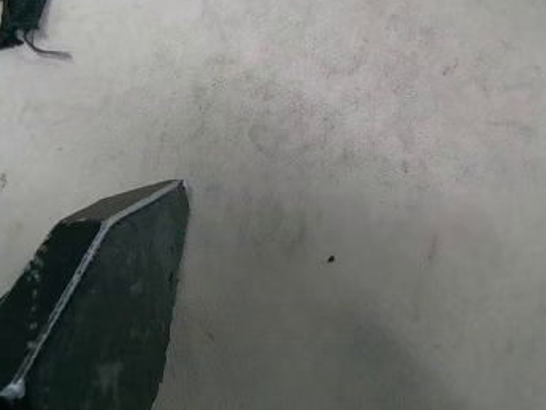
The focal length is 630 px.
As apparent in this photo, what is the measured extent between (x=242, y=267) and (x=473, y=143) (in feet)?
0.145

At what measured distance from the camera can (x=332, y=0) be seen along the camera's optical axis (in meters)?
0.124

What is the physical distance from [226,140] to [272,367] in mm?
41

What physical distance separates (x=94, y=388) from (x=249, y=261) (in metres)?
0.036

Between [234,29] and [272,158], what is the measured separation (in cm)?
3.1

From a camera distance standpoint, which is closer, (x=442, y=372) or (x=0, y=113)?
(x=442, y=372)

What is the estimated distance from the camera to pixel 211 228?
106mm

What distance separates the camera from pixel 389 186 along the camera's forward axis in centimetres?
10.5

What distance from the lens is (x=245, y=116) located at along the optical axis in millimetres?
115

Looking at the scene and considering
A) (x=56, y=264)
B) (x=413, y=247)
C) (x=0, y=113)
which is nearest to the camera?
(x=56, y=264)

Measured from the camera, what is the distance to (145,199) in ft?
0.296

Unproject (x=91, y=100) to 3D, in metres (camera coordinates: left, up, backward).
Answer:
(0.033, 0.019, -0.120)

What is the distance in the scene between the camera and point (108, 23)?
12.9 centimetres

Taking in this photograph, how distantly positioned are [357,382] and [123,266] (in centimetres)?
3.7

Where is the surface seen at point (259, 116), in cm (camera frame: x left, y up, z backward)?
(0.2, 1.6, -11.5)

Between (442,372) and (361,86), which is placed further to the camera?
(361,86)

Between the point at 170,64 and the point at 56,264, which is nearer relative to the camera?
the point at 56,264

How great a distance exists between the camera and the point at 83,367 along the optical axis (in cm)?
6.9

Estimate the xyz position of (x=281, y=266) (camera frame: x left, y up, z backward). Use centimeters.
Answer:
(-0.2, -1.0, -10.2)

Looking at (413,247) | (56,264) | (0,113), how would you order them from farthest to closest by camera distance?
1. (0,113)
2. (413,247)
3. (56,264)

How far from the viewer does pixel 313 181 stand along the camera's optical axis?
4.23 inches

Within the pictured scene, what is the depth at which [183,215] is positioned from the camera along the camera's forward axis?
0.339ft
